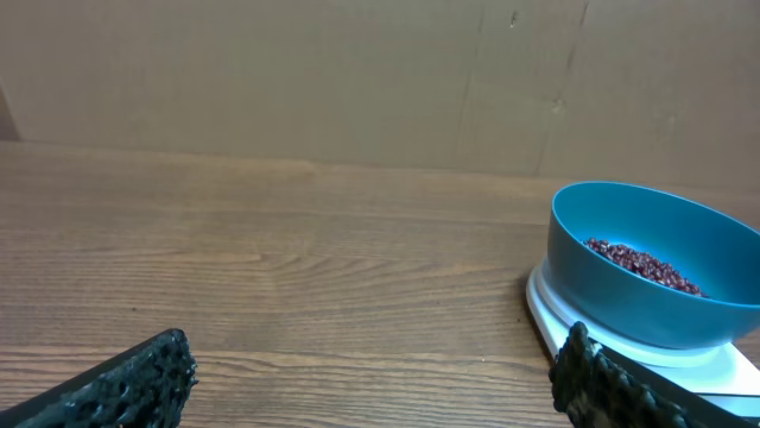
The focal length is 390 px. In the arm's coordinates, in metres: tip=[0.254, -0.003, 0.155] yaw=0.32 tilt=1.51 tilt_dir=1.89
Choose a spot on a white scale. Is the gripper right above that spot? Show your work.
White scale: at (558, 327)
Going straight down, the gripper lands: below the image
Offset right in the image ≈ 0.158 m
Offset up in the image ≈ 0.157 m
Image right, in the arm's axes = (cos(yaw), sin(yaw)) = (cos(0.32), sin(0.32)) = (0.949, 0.315)
Image up, in the arm's axes = (-sin(yaw), cos(yaw)) = (-0.315, 0.949)
Move = offset right × image right + offset up × image up = 0.158 × (0.949, 0.315) + 0.157 × (-0.315, 0.949) = (0.100, 0.199) m
Goal = tip + move = (0.254, -0.003) + (0.100, 0.199) = (0.354, 0.196) m
Distance to move = √(0.100² + 0.199²) = 0.223 m
Lined up (within 0.02 m)? 0.223 ≥ 0.02, so no
